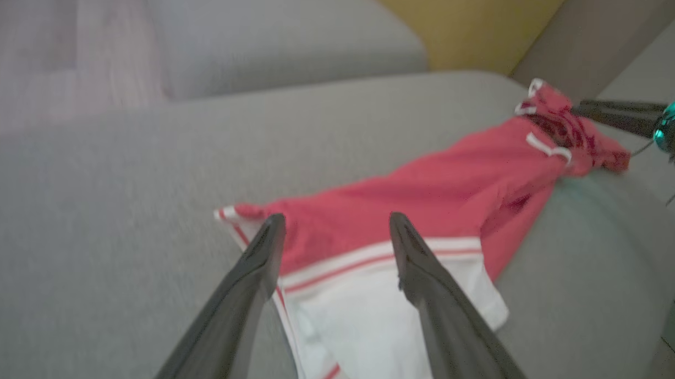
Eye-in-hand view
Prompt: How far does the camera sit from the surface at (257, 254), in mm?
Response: 84mm

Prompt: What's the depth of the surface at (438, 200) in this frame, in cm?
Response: 25cm

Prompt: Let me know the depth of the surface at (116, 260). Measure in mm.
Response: 172mm

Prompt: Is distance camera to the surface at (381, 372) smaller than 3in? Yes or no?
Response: no

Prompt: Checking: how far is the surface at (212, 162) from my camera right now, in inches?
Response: 10in

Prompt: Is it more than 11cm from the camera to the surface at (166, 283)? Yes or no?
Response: yes

